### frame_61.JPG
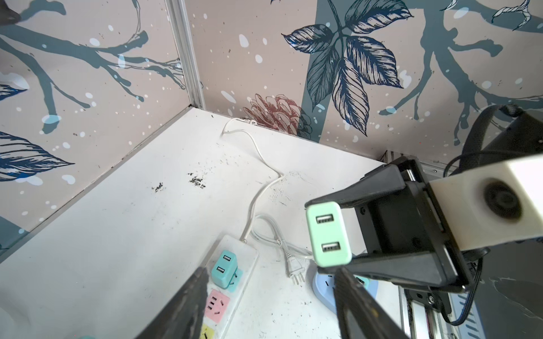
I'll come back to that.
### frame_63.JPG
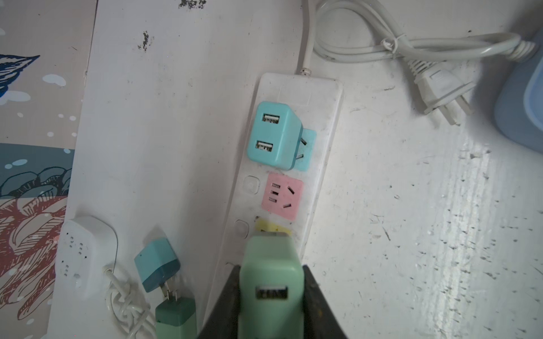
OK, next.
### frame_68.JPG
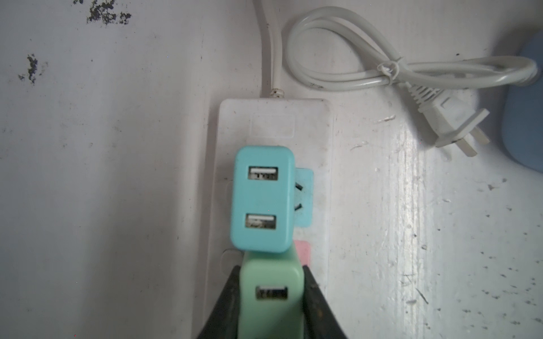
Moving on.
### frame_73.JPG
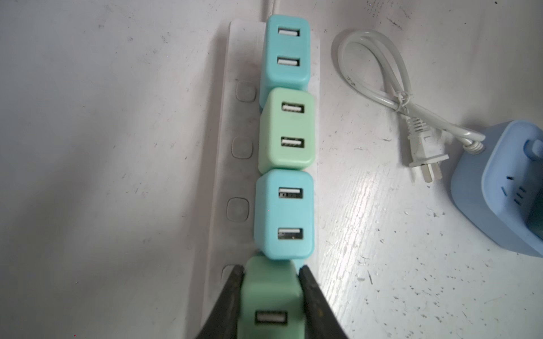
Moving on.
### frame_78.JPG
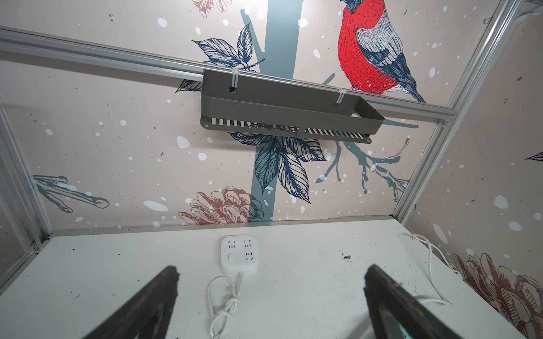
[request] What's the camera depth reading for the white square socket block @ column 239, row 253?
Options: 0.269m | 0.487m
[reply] 0.487m
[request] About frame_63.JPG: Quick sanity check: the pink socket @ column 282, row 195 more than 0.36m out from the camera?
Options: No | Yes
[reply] No
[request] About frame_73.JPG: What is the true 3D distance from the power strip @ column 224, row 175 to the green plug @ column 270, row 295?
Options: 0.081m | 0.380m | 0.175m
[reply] 0.081m
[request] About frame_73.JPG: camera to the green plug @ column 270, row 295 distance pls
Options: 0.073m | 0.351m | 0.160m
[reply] 0.073m
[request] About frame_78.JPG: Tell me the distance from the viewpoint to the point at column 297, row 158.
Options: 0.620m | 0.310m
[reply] 0.620m
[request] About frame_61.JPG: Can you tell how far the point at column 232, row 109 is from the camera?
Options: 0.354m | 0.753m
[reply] 0.753m
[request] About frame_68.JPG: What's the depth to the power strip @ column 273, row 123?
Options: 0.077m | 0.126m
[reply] 0.126m
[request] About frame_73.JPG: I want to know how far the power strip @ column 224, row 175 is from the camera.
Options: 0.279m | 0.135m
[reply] 0.135m
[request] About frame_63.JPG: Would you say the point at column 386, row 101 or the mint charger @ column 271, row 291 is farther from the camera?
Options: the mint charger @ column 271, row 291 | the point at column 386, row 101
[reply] the point at column 386, row 101
